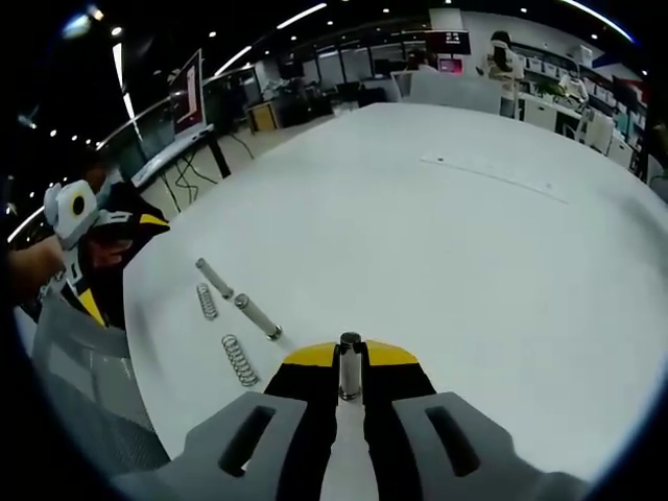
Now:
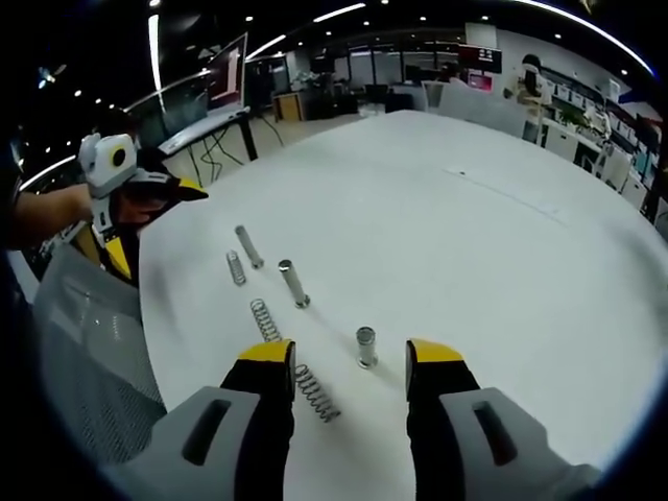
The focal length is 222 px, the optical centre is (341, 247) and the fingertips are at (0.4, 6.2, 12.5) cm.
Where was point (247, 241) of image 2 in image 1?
[212, 273]
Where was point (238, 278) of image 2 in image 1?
[209, 312]
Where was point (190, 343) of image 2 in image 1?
[175, 382]
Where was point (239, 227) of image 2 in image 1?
[200, 259]
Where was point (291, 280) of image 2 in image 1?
[256, 314]
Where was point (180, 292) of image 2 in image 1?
[160, 329]
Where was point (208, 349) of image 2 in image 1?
[190, 388]
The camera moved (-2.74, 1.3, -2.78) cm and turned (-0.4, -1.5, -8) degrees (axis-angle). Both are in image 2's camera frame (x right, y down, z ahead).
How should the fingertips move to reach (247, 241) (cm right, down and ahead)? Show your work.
In image 1: (212, 273)
Lens distortion: too large to triangulate
Depth ≈ 22.9 cm
Right of the camera ≈ -10.4 cm
Down from the camera ≈ -0.7 cm
Offset = (right, down, depth) - fingertips = (-10.4, -0.7, 22.9) - (0.4, 6.2, 12.5) = (-10.8, -6.9, 10.4) cm
Between the fingers? no
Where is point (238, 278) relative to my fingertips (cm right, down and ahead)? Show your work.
In image 1: (209, 312)
Lens distortion: too large to triangulate
Depth ≈ 24.0 cm
Right of the camera ≈ -12.2 cm
Down from the camera ≈ 3.6 cm
Offset = (right, down, depth) - fingertips = (-12.2, 3.6, 24.0) - (0.4, 6.2, 12.5) = (-12.6, -2.6, 11.5) cm
Between the fingers? no
